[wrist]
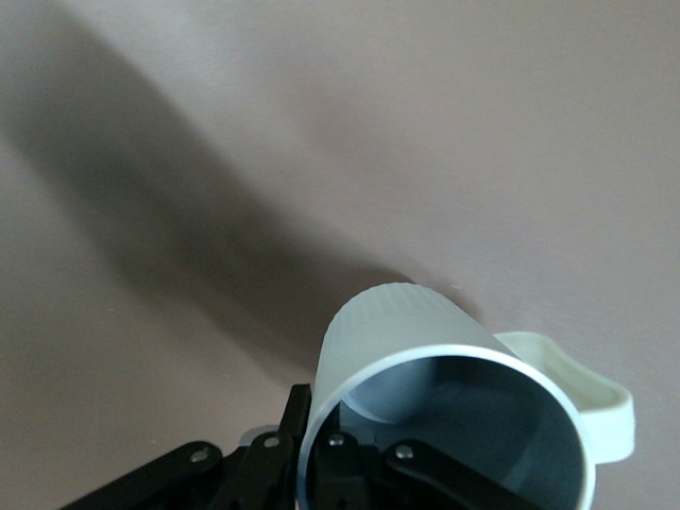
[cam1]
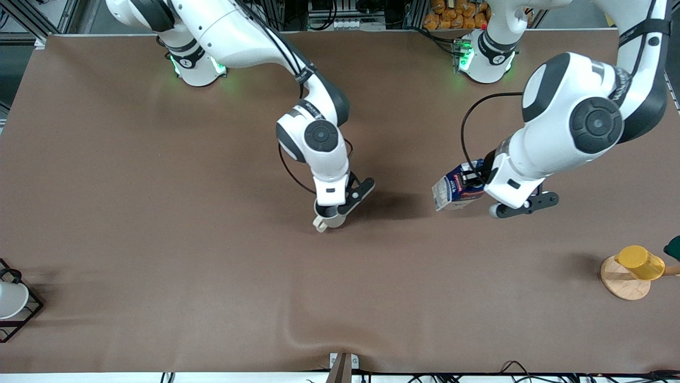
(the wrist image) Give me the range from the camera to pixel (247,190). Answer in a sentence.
Pixel (247,190) is at a depth of 23 centimeters.
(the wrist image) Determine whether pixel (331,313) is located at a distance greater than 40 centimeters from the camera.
No
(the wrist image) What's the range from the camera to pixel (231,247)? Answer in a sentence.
The camera is separated from pixel (231,247) by 23 centimeters.
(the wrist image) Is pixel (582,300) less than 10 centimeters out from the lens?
No
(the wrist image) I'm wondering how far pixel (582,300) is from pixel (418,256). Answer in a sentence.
Measured point to point, pixel (418,256) and pixel (582,300) are 10 centimeters apart.
